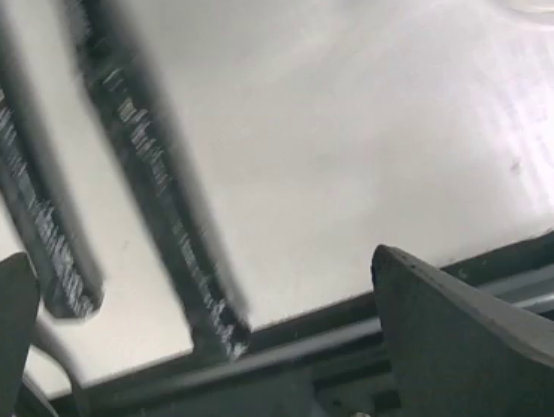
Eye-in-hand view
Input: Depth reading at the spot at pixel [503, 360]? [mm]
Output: Somewhere near 89 mm.
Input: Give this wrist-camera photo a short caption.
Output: Gripper near dark strips
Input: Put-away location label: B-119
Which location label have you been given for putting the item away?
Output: The put-away location is B-119.
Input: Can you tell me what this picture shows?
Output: Two dark gripper fingers reach in over a pale, smooth surface with two long dark strips on it and a dark edge running along the bottom.
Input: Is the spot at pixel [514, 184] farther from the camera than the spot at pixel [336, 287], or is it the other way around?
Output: The spot at pixel [336, 287], it's more distant.
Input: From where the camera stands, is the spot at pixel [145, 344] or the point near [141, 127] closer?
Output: It's the point near [141, 127].
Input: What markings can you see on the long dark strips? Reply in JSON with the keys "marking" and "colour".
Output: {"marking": "flecks or short streaks", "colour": "whitish"}
